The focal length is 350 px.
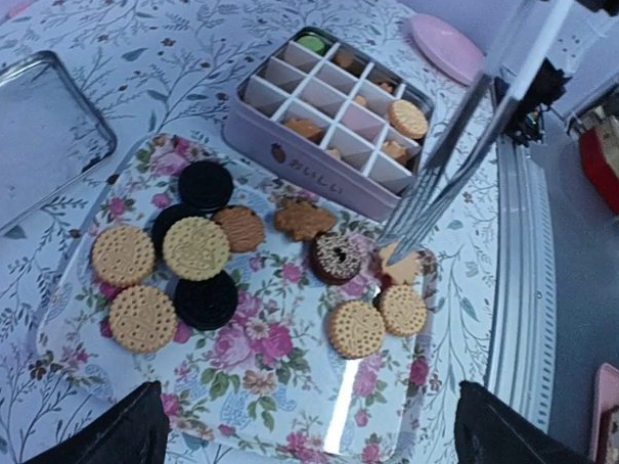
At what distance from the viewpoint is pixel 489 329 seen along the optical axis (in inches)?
13.27

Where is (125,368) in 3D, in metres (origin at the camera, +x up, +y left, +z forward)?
(-0.094, 0.126, 0.204)

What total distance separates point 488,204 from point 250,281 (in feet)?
1.10

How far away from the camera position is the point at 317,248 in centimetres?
28.0

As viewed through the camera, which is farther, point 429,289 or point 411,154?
point 411,154

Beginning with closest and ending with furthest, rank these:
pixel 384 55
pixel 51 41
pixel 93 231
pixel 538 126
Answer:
pixel 93 231 → pixel 51 41 → pixel 384 55 → pixel 538 126

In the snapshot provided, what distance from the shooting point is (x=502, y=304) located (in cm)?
36.0

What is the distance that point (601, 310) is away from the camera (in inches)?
17.75

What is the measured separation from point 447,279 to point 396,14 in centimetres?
54.3

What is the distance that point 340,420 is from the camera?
0.794 ft

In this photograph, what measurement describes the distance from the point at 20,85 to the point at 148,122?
0.523 feet

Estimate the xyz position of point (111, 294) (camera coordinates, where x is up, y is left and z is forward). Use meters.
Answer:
(-0.045, 0.142, 0.220)

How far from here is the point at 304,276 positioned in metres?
0.28

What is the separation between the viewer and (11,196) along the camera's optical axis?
214 millimetres

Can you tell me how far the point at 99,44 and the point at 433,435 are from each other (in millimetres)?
531

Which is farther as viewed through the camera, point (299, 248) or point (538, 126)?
point (538, 126)

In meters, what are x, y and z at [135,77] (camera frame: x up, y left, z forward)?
(0.161, 0.181, 0.307)

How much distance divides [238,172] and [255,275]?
0.09 meters

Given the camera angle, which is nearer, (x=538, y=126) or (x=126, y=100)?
(x=126, y=100)

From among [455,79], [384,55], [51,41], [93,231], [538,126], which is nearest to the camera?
[93,231]

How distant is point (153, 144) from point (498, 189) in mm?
445

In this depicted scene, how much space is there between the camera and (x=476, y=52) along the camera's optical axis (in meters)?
0.61

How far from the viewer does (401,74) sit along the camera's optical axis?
0.48 meters
